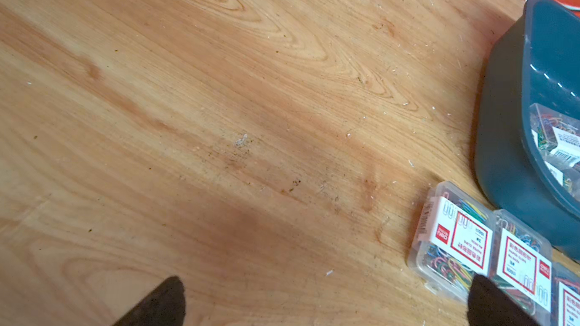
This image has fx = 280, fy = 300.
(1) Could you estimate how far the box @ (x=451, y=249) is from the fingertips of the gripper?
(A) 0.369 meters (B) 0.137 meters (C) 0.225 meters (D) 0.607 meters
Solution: B
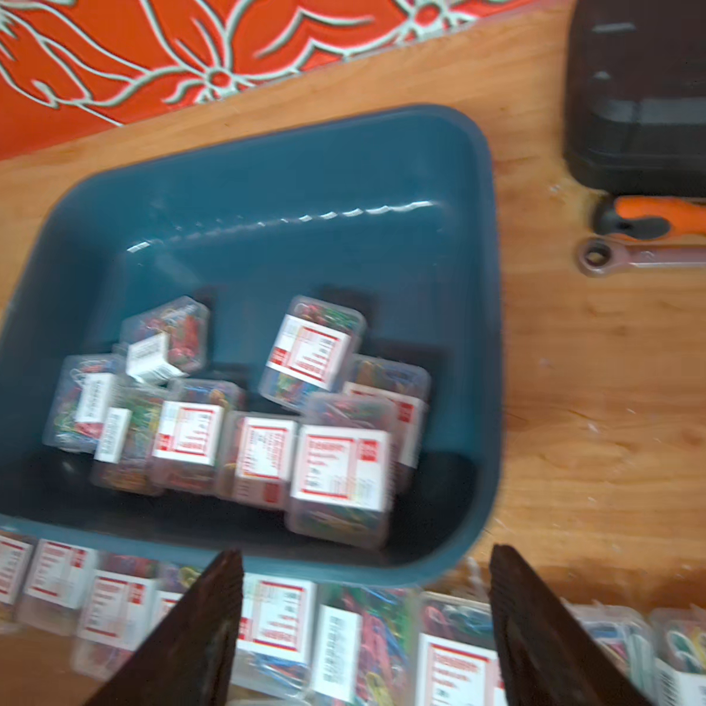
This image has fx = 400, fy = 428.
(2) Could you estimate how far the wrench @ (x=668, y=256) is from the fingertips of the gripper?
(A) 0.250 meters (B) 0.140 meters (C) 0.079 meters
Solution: A
